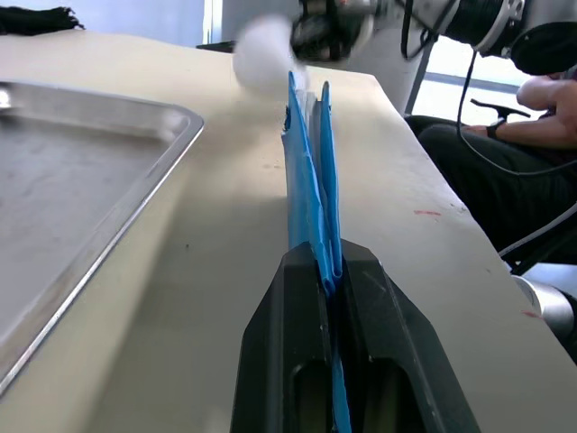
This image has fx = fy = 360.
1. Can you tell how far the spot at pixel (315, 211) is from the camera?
About 8.3 centimetres.
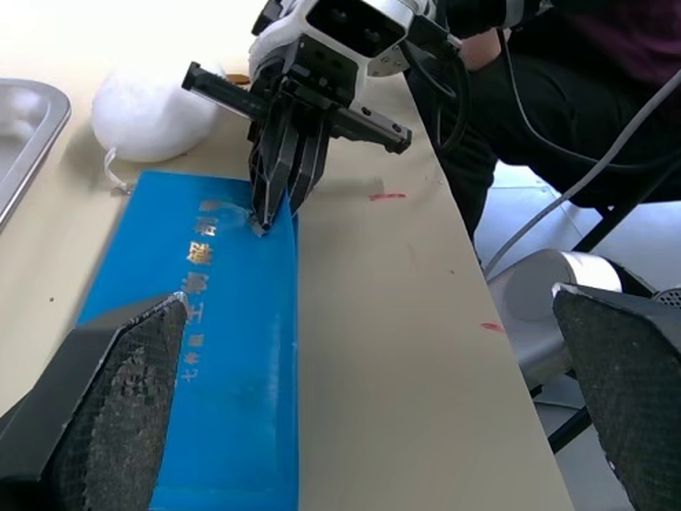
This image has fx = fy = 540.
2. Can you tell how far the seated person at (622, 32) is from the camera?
About 86.2 centimetres.
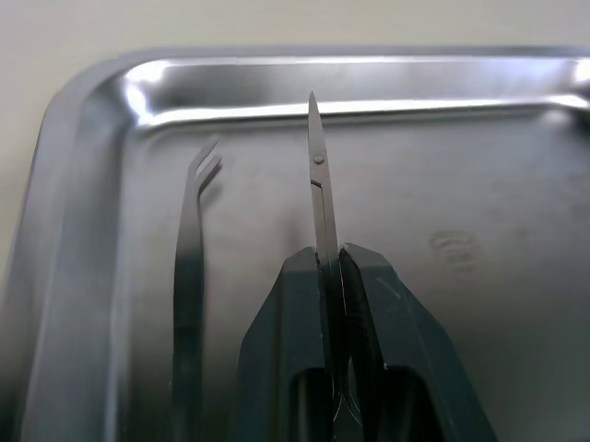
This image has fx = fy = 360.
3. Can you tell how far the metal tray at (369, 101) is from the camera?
About 20.2 centimetres.
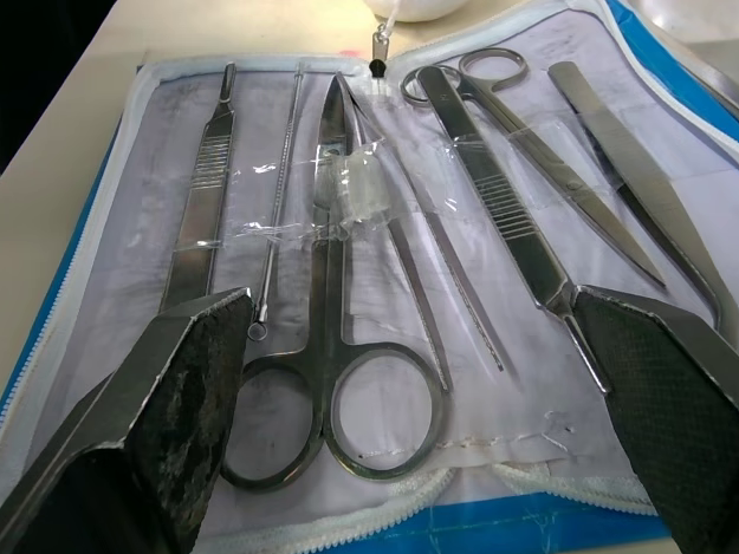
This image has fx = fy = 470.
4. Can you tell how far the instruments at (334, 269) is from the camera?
About 10.8 centimetres.
